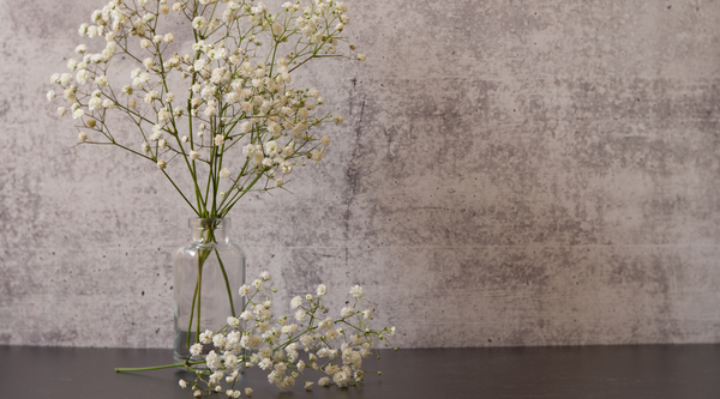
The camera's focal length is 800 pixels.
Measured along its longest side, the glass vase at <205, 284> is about 140 millimetres.
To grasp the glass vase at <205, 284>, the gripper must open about 67 millimetres.
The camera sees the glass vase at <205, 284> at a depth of 762 millimetres.
